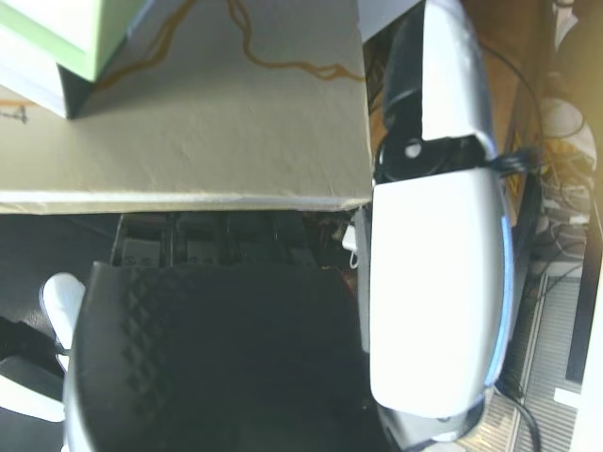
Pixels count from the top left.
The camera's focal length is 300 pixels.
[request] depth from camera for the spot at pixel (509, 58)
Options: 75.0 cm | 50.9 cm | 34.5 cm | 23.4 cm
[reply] 50.9 cm
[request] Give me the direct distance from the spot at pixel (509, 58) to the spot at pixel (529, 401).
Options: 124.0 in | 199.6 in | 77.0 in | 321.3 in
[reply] 77.0 in
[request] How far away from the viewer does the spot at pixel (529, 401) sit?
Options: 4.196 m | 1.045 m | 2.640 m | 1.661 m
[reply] 1.661 m
